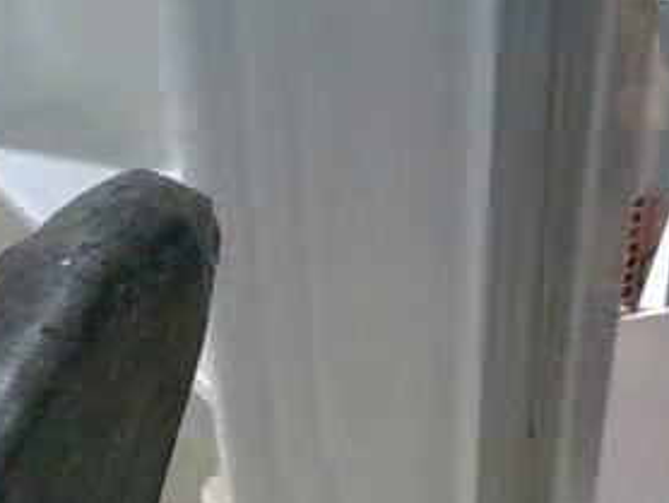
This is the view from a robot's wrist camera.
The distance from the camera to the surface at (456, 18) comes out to 25.4 cm.
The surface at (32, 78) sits 55.9 cm from the camera.
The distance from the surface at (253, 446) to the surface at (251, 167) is 9.2 cm.
